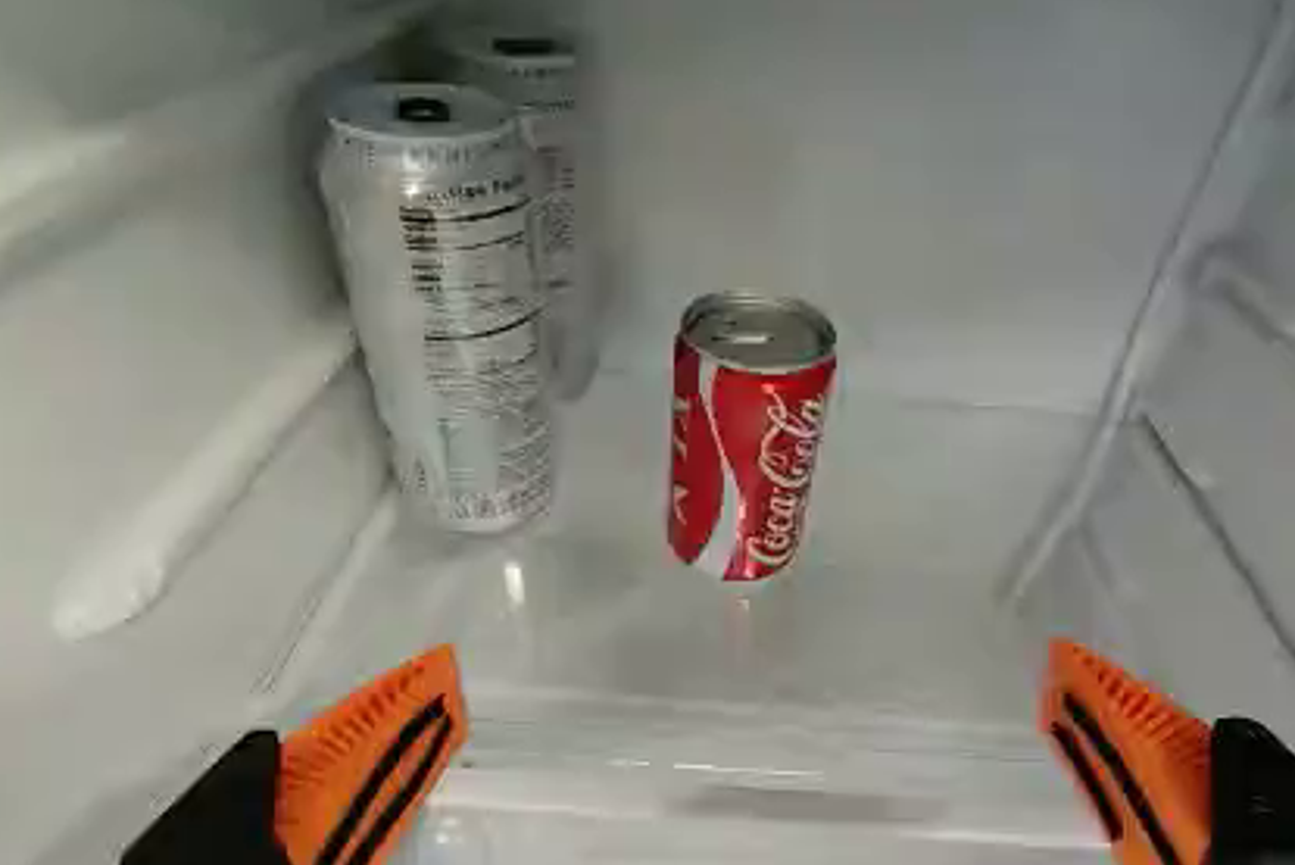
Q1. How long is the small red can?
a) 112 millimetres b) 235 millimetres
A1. a)

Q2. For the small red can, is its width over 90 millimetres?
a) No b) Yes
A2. a)

